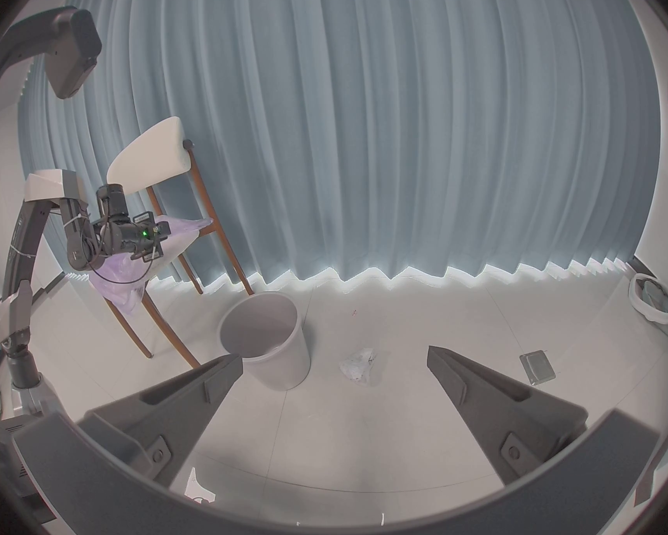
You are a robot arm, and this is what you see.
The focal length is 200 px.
Point (371, 249): how much farther than point (255, 164)? Round it. Tell me briefly.
Answer: Around 16 cm deeper.
If you stretched a string from point (457, 143) straight to point (371, 249), how long would it be? Round it. Tell me briefly.
Answer: Close to 51 cm.
camera to point (466, 256) distance pls
Round it. Tell me briefly.
Answer: It's roughly 77 cm from the lens.
Between point (457, 143) and point (228, 293), which is at greater depth? Tell me briefly.
Answer: It's point (228, 293).
Between point (467, 129) and point (496, 308), what's closest to the camera? Tell me briefly.
Answer: Point (467, 129), by the look of it.
